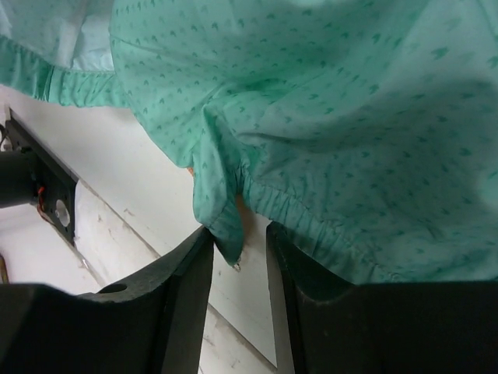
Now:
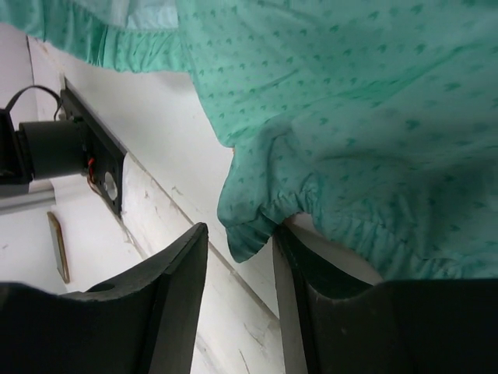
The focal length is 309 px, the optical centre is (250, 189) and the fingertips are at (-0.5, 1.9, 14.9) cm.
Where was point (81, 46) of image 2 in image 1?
[27, 83]
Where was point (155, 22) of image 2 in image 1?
[98, 65]
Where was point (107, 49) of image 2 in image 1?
[53, 86]
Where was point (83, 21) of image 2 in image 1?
[30, 62]
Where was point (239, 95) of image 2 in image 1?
[183, 117]
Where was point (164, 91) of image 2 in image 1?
[112, 122]
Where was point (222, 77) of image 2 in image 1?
[164, 107]
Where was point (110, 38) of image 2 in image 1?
[55, 77]
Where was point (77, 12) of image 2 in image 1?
[24, 54]
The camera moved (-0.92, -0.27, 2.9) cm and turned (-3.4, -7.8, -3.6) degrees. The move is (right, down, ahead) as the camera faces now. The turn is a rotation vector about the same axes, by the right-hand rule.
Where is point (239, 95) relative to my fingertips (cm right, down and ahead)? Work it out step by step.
In image 1: (183, 117)
Lens distortion: small
Corrected for the turn = (183, 117) rotated by (3.4, 7.8, 3.6) degrees = (230, 96)
Disparity in x = 230 - 239 = -9 px, too small to triangulate
Estimated depth ≈ 13.0 cm
Right of the camera = (x - centre x) * depth / focal length = (239 - 250) * 13.0 / 309 = -0.5 cm
Down from the camera = (y - centre y) * depth / focal length = (95 - 189) * 13.0 / 309 = -4.0 cm
From the fingertips = (right, down, depth) - fingertips = (-0.5, -4.0, 13.0) - (-0.5, 1.9, 14.9) = (0.0, -5.9, -1.9) cm
Between the fingers? no
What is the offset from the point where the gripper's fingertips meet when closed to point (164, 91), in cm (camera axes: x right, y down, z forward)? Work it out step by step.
In image 1: (112, 122)
Lens distortion: small
Corrected for the turn = (112, 122) rotated by (3.4, 7.8, 3.6) degrees = (163, 99)
Disparity in y = 99 - 91 = 8 px, too small to triangulate
Estimated depth ≈ 21.0 cm
Right of the camera = (x - centre x) * depth / focal length = (164 - 250) * 21.0 / 309 = -5.8 cm
Down from the camera = (y - centre y) * depth / focal length = (91 - 189) * 21.0 / 309 = -6.7 cm
From the fingertips = (right, down, depth) - fingertips = (-5.8, -6.7, 21.0) - (-0.5, 1.9, 14.9) = (-5.3, -8.6, 6.1) cm
Between the fingers? no
